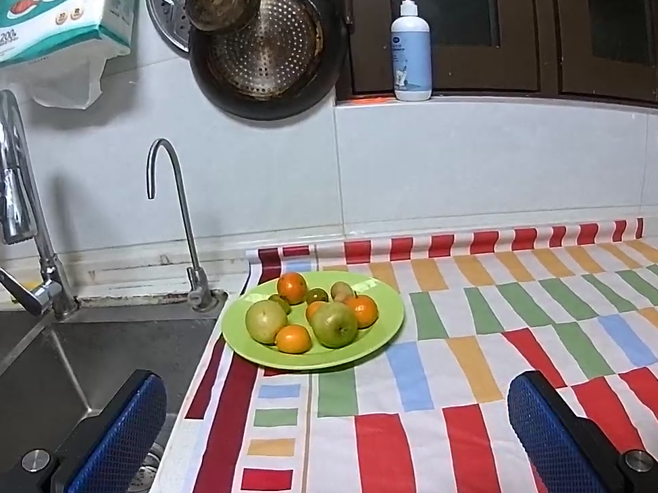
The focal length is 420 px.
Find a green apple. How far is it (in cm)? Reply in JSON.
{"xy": [336, 322], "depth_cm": 43.6}
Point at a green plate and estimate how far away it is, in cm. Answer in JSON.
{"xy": [369, 340], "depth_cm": 44.5}
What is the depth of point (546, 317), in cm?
46.8
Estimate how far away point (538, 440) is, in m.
0.088
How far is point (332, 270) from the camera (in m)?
0.654
